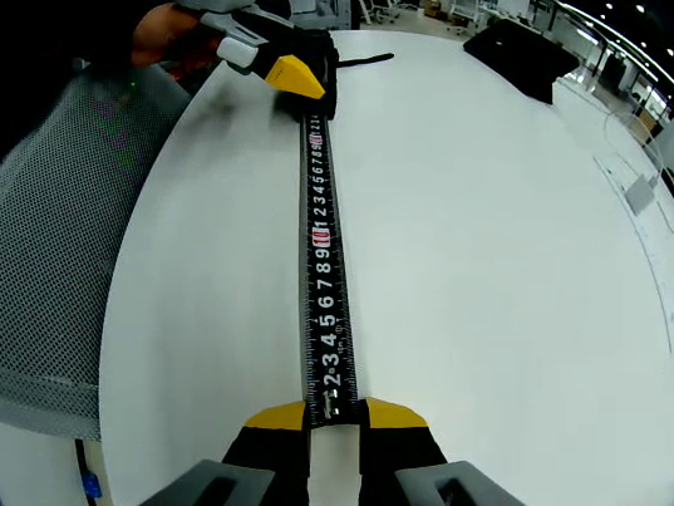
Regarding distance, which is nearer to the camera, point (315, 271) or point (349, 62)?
point (315, 271)

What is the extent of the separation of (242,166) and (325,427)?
20.1 centimetres

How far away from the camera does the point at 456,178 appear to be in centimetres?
19.3

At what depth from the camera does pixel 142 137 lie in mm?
242

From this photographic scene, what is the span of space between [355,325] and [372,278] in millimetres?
30

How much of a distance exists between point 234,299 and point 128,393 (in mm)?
107

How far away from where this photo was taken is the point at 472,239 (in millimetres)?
167

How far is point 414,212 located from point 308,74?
142mm

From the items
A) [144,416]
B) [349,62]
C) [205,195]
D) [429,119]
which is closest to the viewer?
[144,416]

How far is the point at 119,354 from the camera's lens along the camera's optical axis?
132mm

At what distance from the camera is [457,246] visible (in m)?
0.16

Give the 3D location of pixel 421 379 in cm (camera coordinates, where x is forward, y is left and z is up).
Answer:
(12.7, -4.6, -6.8)

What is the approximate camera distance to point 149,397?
0.393 ft

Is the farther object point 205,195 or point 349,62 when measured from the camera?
point 349,62

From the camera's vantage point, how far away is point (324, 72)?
7.92 inches

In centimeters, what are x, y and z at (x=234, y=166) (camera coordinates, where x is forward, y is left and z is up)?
(20.7, 8.7, 7.5)

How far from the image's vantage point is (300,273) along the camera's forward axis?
0.14m

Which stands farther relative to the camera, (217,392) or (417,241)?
(417,241)

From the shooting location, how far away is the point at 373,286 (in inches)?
6.01

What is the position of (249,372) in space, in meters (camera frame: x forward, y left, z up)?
(0.131, 0.049, -0.065)

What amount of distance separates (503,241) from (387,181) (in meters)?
0.10

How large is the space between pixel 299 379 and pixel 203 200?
15.3 centimetres

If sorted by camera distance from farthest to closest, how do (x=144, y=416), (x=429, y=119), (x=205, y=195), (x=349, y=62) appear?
1. (x=349, y=62)
2. (x=429, y=119)
3. (x=205, y=195)
4. (x=144, y=416)
